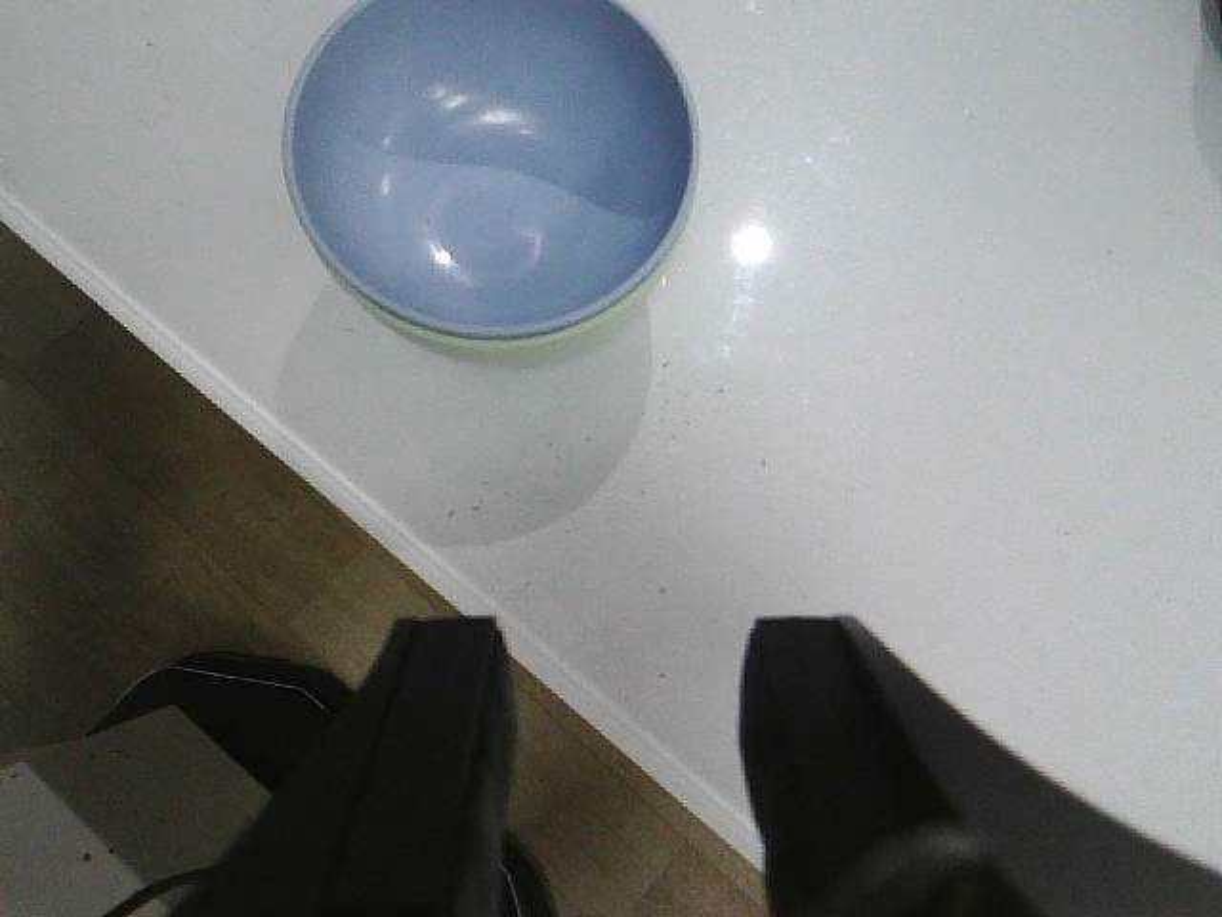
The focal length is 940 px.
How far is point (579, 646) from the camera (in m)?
0.328
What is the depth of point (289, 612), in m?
1.100
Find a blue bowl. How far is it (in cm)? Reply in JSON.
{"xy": [489, 153], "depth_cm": 36.7}
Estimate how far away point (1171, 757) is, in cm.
31.8
